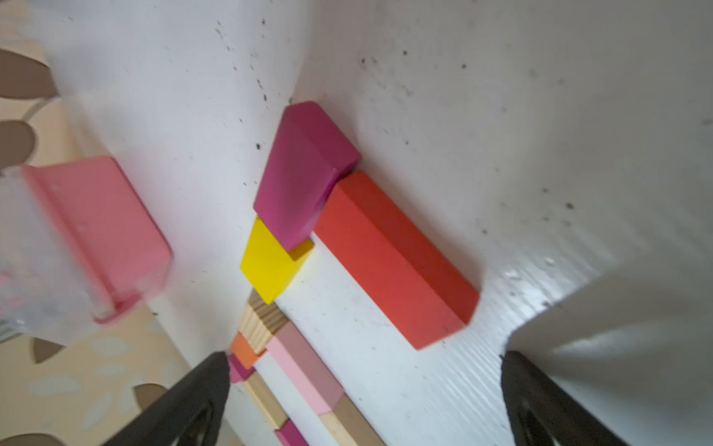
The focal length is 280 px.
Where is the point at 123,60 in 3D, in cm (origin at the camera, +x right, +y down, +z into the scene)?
(-16.3, -10.7, 19.3)

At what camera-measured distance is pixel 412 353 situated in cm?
13.1

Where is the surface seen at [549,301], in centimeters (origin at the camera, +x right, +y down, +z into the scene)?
(5.8, 2.2, 8.3)

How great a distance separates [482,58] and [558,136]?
25 millimetres

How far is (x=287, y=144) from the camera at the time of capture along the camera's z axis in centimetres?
10.3

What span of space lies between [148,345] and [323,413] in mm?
795

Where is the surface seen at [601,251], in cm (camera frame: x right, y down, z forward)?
(6.2, 0.7, 6.9)

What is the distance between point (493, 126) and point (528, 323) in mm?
61

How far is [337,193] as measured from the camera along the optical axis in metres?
0.097

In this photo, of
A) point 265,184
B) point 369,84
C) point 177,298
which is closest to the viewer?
point 369,84

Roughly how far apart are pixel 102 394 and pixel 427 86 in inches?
37.90

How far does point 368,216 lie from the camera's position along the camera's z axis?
9.3cm

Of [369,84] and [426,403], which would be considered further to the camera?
[426,403]

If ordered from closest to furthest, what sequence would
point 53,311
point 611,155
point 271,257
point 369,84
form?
point 611,155
point 369,84
point 271,257
point 53,311

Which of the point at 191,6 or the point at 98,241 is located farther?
the point at 98,241

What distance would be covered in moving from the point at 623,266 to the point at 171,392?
12.2 centimetres

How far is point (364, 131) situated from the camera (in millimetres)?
98

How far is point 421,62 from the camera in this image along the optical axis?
7.5 cm

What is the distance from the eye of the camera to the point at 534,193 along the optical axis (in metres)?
0.072

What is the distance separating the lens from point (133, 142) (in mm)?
256

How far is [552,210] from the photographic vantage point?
0.071 m

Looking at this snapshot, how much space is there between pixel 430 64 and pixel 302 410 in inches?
11.18
